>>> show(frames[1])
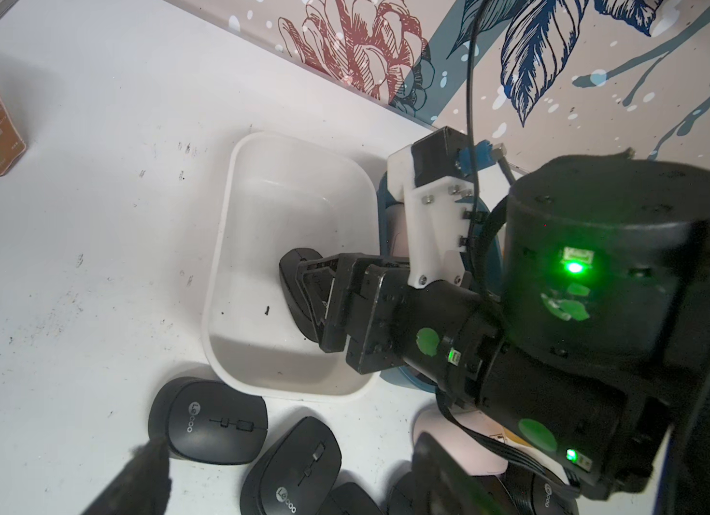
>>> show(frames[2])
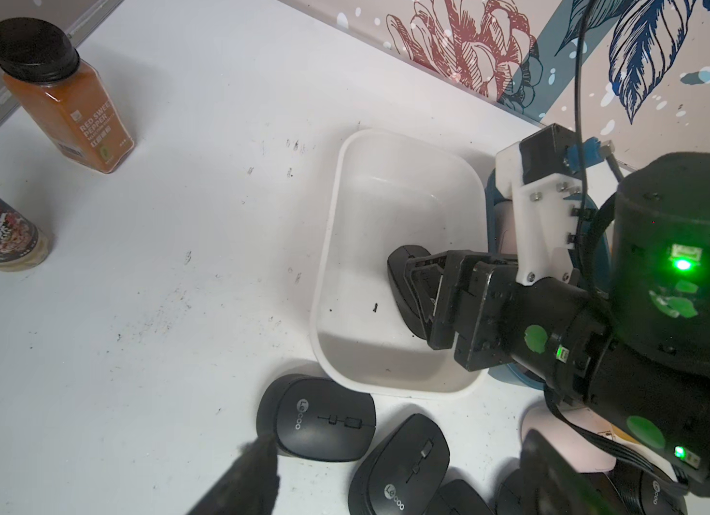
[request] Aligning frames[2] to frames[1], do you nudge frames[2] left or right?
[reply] left
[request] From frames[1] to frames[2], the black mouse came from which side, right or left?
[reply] left
